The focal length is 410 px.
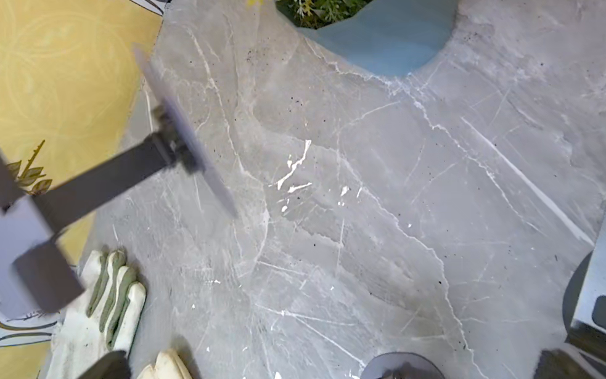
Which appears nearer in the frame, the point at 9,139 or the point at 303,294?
the point at 303,294

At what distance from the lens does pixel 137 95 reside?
2.266ft

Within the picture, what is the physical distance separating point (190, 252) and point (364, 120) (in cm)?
26.5

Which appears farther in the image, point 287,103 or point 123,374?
point 287,103

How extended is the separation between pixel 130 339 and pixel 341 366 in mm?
301

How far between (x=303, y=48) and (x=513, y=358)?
1.146 ft

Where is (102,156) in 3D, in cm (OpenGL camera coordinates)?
(-34.2, 5.7, -73.5)

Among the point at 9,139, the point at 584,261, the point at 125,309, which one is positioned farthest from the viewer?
the point at 9,139

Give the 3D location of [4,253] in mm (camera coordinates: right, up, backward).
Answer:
(-118, -22, -176)

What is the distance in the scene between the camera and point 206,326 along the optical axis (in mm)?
481

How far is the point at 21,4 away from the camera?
59.5 centimetres

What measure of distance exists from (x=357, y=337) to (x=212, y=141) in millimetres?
293

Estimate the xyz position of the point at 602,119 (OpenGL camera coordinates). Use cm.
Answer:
(21.7, 4.8, -28.6)

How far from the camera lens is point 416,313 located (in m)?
0.344

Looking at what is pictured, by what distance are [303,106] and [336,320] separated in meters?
0.210

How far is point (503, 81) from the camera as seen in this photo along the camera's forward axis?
331 millimetres

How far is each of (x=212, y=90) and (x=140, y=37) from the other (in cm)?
25.9

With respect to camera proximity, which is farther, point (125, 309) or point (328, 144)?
point (125, 309)

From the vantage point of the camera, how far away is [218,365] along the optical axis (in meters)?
0.462

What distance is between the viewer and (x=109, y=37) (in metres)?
0.687

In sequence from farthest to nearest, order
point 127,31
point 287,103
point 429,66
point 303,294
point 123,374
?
point 127,31 → point 287,103 → point 303,294 → point 429,66 → point 123,374

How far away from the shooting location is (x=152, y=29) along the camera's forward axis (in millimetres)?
731

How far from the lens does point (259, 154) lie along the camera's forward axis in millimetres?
486
